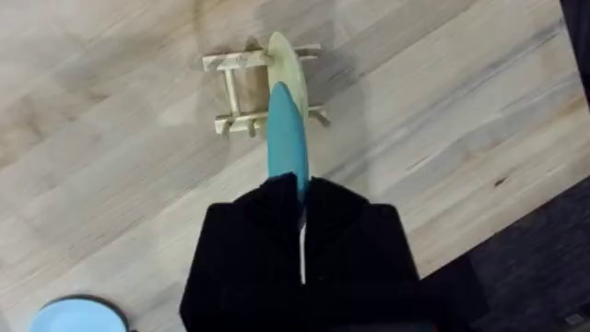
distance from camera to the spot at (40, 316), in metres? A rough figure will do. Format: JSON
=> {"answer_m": 0.42}
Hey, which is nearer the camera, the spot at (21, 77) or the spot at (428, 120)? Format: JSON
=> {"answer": "spot at (21, 77)"}
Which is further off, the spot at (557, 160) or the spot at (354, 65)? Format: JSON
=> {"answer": "spot at (557, 160)"}
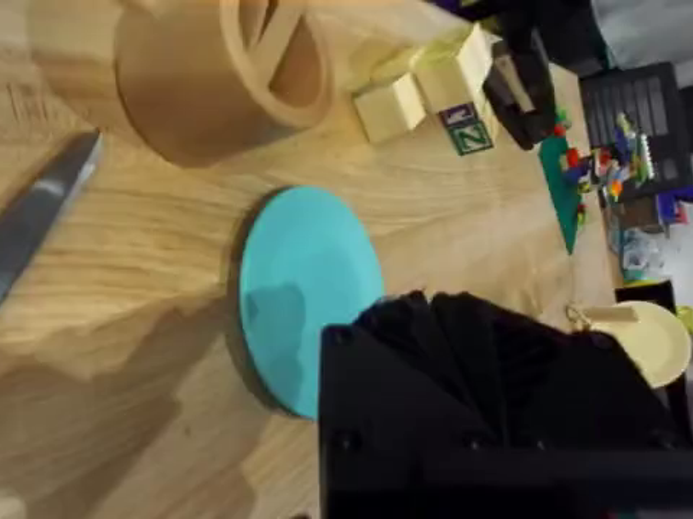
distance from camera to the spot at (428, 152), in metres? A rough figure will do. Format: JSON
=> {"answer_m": 0.41}
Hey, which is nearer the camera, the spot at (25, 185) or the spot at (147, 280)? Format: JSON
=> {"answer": "spot at (25, 185)"}
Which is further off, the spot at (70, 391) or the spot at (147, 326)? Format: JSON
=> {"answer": "spot at (147, 326)"}
